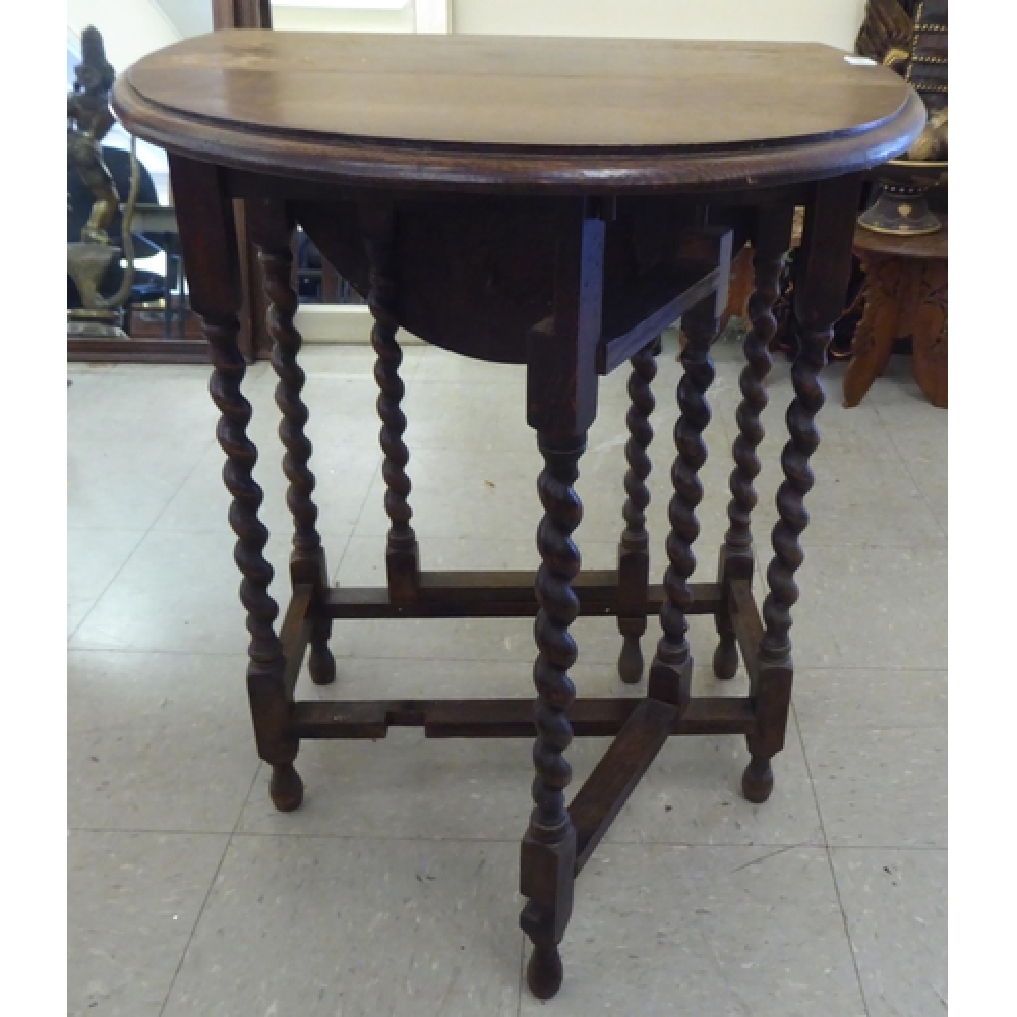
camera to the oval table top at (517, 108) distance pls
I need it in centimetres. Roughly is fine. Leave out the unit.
143
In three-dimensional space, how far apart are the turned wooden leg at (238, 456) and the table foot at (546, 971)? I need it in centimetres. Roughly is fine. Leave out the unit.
60
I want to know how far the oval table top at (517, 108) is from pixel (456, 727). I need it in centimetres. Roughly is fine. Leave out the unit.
70
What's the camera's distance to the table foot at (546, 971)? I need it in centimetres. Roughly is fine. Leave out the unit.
165
